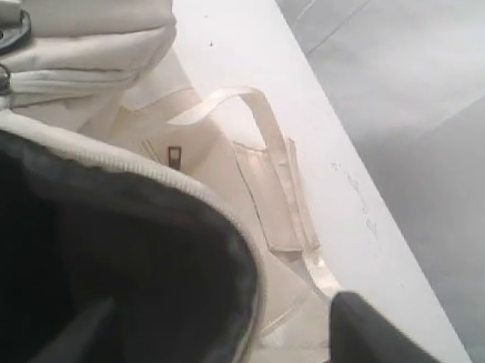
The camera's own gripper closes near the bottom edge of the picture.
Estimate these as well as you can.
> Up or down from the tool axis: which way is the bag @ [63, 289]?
Move the gripper down.
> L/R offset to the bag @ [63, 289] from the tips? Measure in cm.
Close to 9.8 cm left.
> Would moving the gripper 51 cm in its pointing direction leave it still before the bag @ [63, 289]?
nope
